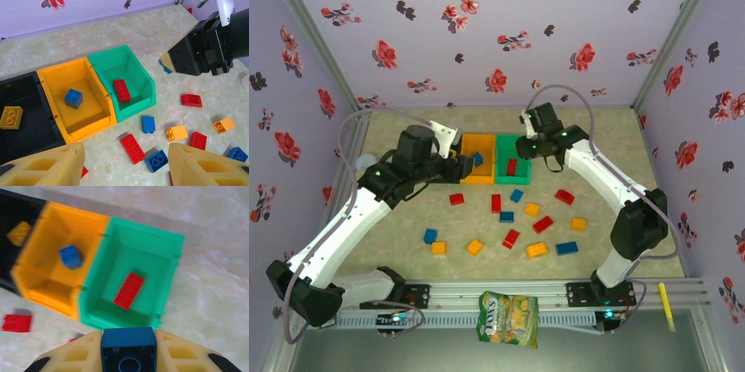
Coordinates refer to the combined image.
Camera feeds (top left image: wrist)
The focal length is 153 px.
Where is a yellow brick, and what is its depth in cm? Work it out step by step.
Pixel: (11, 117)
Opposite edges: (11, 106), (11, 129)
Apparent size = 129 − 106 = 23 px
True size ≈ 5.2 cm
Depth = focal length × true size / apparent size = 153 × 5.2 / 23 = 34.6 cm
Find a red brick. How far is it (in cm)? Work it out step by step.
Pixel: (122, 90)
Opposite edges: (118, 79), (125, 101)
Apparent size = √((125 − 118)² + (101 − 79)²) = 23 px
True size ≈ 6.7 cm
Depth = focal length × true size / apparent size = 153 × 6.7 / 23 = 44.6 cm
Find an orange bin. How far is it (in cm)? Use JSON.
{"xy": [93, 112], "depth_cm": 39.7}
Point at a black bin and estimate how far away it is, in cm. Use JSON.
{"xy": [31, 135], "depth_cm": 34.3}
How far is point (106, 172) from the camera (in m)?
0.339
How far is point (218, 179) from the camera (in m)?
0.056
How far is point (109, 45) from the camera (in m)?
0.525
